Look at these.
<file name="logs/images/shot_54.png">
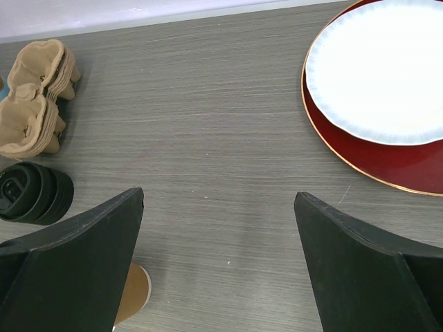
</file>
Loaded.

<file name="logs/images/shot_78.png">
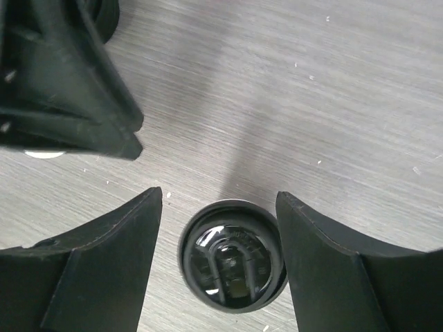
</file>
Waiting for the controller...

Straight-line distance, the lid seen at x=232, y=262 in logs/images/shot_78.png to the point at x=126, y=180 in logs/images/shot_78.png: 18.6 centimeters.
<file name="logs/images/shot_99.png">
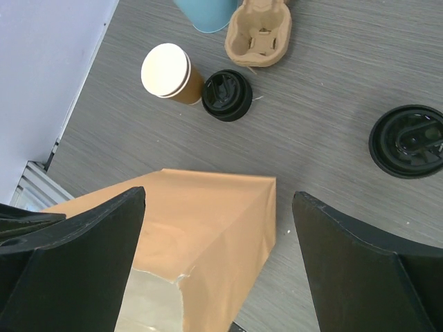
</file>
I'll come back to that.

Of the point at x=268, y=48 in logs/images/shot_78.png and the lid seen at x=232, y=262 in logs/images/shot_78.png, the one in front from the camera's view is the lid seen at x=232, y=262 in logs/images/shot_78.png.
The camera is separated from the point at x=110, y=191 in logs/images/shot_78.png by 33.1 centimeters.
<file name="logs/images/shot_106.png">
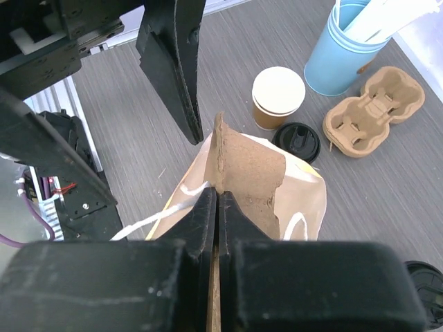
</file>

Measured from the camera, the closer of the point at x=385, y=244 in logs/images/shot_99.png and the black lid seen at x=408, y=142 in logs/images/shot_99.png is the point at x=385, y=244 in logs/images/shot_99.png.
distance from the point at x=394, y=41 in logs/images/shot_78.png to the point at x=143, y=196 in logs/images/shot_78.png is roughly 30.2 centimeters
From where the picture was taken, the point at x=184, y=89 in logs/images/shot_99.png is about 45.3 centimeters away.
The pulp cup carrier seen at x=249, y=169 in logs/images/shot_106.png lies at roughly 16.0 centimeters from the camera.
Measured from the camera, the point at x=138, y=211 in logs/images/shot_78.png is 11.0 centimeters away.
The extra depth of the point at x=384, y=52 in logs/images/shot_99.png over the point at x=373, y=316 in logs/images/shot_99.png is 34.7 centimeters.
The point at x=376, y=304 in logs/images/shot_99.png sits 7.0 centimeters from the camera.
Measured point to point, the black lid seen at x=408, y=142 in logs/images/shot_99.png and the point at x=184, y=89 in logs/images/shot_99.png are 33.0 centimeters apart.
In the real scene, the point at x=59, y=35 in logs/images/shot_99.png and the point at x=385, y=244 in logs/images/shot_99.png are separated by 77.5 centimeters, point to point.
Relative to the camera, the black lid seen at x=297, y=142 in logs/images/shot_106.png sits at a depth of 49.9 centimeters.
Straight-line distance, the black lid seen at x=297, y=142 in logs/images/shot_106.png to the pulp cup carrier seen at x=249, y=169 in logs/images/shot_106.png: 36.4 centimeters.
